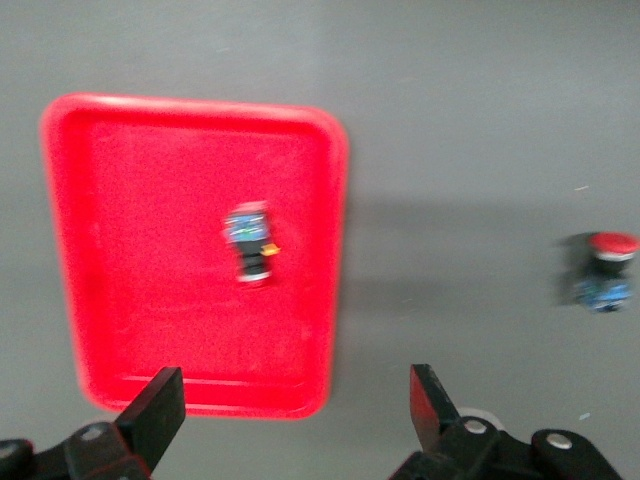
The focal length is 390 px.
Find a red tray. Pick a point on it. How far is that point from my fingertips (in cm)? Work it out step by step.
Where the fingertips would meet: at (298, 390), depth ≈ 16.4 cm
Red tray: at (150, 174), depth ≈ 37.5 cm
Ahead = object depth − fingertip depth = 37.5 − 16.4 = 21.1 cm
Right of the fingertips ≈ -15.7 cm
Down from the fingertips ≈ -13.0 cm
Total distance = √(ahead² + right² + down²) = √(21.1² + (-15.7)² + (-13.0)²) = 29.3 cm
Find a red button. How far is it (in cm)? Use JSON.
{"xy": [612, 242], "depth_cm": 37.9}
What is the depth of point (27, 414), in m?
0.464
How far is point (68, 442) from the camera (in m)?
0.103
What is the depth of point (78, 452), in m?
0.098
